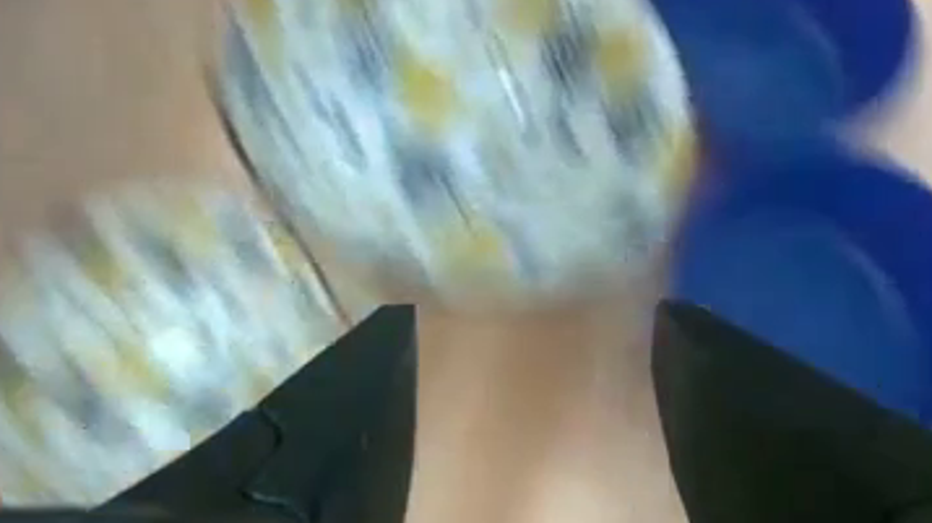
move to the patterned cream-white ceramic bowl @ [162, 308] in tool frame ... 12.7 centimeters to the left, then 9.4 centimeters down, then 19.1 centimeters forward
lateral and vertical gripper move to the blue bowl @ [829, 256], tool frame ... 13.9 centimeters to the right, then 8.6 centimeters down
